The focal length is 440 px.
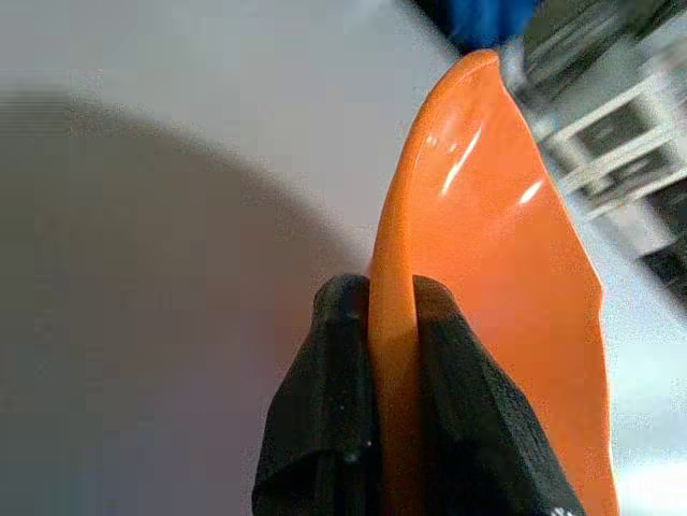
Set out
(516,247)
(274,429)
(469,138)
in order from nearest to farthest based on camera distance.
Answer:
(274,429) → (469,138) → (516,247)

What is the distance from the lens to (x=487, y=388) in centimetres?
6.1

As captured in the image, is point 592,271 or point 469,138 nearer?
point 469,138

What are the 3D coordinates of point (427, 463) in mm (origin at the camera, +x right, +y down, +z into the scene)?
(11, 29, 60)

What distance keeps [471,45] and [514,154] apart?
455 mm

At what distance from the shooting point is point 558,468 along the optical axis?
0.06 m

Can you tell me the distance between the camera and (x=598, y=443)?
192mm

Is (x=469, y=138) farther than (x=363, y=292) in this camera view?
Yes

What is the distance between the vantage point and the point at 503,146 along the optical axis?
16.4 centimetres

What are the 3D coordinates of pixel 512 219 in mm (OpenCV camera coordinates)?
(74, -17, 194)

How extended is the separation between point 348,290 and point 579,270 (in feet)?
0.57

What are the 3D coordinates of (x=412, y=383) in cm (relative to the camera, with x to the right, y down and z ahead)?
(1.0, 1.9, 6.5)

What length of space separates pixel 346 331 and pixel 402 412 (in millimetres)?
14

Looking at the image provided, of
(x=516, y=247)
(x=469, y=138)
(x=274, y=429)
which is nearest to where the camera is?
(x=274, y=429)

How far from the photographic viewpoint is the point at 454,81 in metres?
0.11

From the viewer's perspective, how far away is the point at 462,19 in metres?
0.52

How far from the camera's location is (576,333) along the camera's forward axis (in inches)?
8.29

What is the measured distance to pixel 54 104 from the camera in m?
0.14

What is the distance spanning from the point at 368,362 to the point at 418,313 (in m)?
0.01

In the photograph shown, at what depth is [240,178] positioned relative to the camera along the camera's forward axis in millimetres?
191

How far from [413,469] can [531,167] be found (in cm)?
15.5

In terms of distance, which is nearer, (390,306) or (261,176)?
(390,306)
